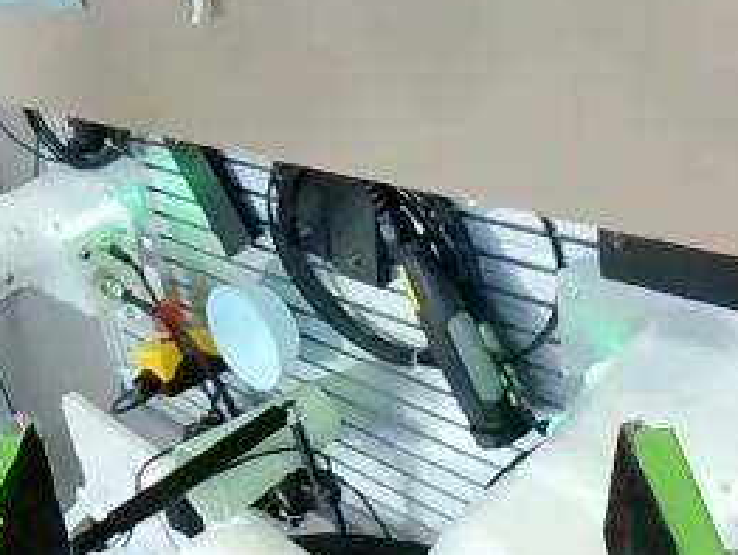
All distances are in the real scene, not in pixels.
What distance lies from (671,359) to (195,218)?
23.27 inches

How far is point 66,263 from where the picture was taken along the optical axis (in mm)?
1153

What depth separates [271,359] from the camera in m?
1.001

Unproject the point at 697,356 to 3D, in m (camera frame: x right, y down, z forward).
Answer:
(0.215, 0.055, 0.648)

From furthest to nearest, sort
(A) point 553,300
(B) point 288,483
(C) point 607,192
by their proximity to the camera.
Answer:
1. (B) point 288,483
2. (A) point 553,300
3. (C) point 607,192

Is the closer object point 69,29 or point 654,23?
point 654,23

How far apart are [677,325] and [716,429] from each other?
0.313 ft

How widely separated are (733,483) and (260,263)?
0.568 meters

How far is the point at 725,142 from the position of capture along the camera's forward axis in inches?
16.73

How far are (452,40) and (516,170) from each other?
2.95 inches

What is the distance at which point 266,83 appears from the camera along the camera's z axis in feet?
2.126

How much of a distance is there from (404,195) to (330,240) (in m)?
0.121

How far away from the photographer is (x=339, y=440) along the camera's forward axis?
106.7cm

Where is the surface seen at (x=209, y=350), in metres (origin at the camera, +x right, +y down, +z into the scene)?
(-0.181, 0.085, 1.160)

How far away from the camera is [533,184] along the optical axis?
52.0 centimetres

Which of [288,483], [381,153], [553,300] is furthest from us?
[288,483]

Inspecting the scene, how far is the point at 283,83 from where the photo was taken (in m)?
0.635

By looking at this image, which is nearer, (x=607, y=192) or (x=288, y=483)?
(x=607, y=192)

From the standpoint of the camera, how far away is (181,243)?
1.129 m

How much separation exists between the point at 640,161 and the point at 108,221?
815 mm

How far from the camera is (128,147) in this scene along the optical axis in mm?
1126

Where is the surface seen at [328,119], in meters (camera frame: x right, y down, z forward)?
(-0.025, -0.096, 0.619)

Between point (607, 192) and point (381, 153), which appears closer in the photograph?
point (607, 192)
